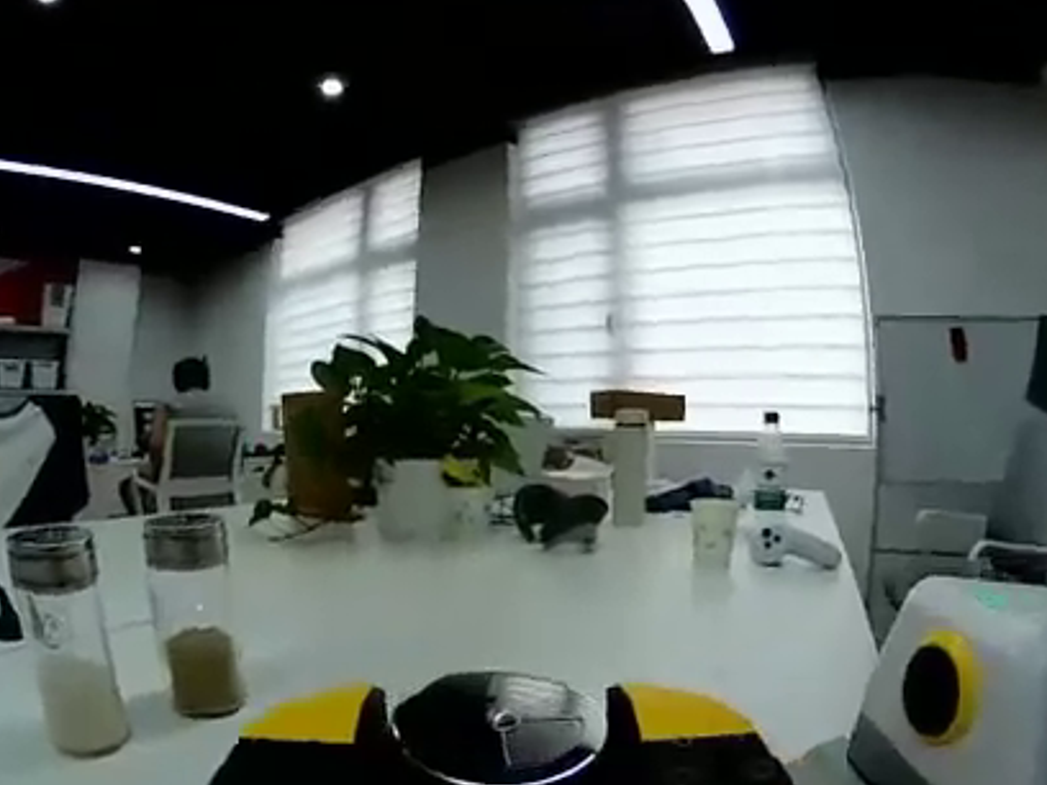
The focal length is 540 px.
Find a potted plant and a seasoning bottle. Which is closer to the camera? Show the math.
Potted plant: pixel (424, 404), depth ≈ 82.4 cm
Seasoning bottle: pixel (186, 545), depth ≈ 26.4 cm
Depths: 26.4 < 82.4
Answer: seasoning bottle
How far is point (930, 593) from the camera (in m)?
0.095
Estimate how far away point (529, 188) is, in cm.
258.6
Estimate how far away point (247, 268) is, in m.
4.187
